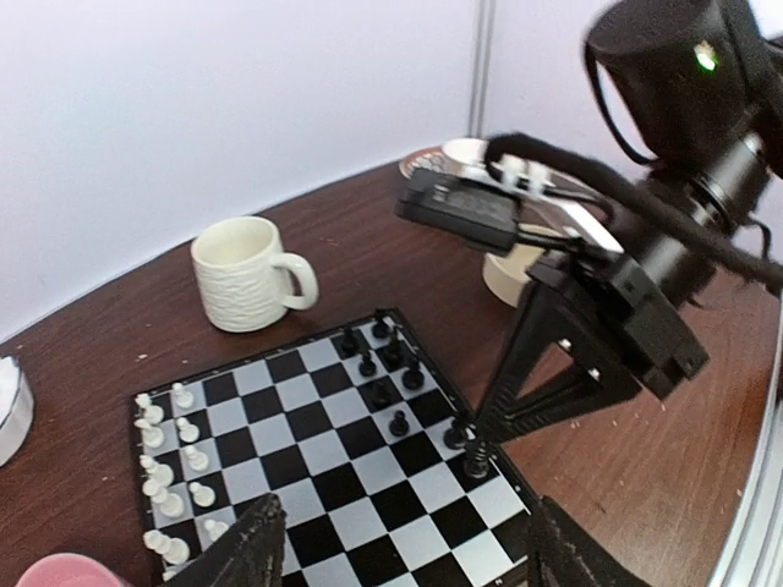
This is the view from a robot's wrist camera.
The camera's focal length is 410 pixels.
> Would the gripper have to move left or right to meet the board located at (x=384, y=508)?
Left.
> How far forward until the jaws are level with the board in inches? Round it.
5 inches.
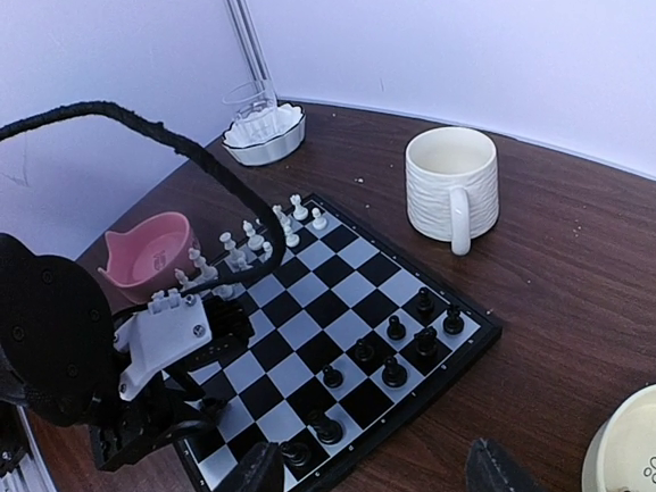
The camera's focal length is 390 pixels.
> Would the gripper have to move left or right to meet the board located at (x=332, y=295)?
Left.
> How far forward until the jaws are level with the board in inches? Round it.
10 inches.
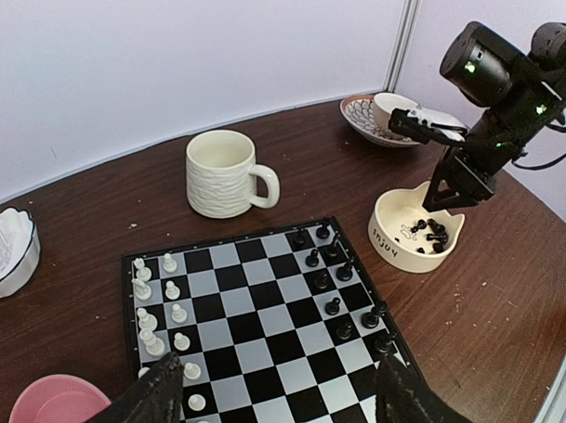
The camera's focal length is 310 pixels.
> Would the gripper have to move left or right to meet the black pawn located at (x=331, y=307)?
Right.
> How far forward until the jaws are level with the black pawn located at (x=331, y=307) in inches? Round it.
7 inches.
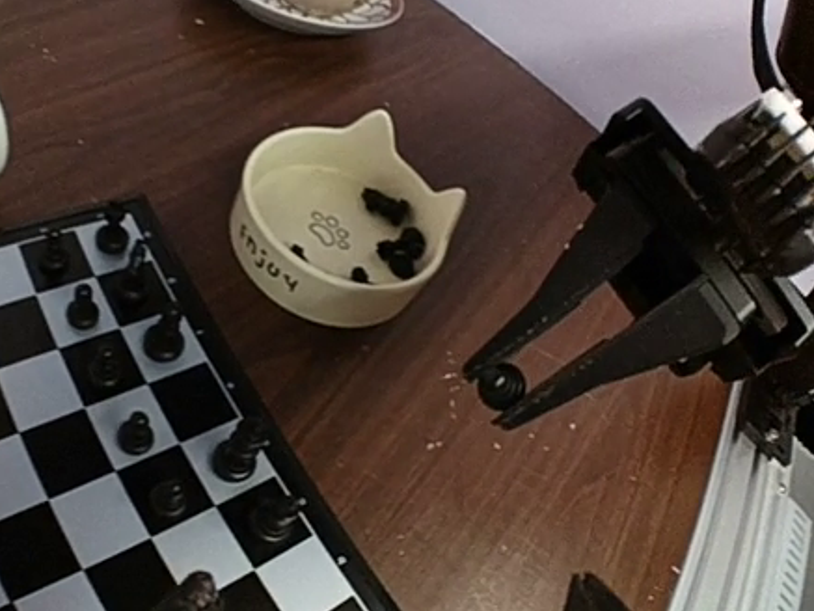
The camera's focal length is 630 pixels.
> Would the gripper have to move left or right to meet the black pawn located at (x=235, y=459)?
Left.
> How far forward until the jaws are level with the black pawn located at (x=235, y=459) in inches? Round it.
5 inches.
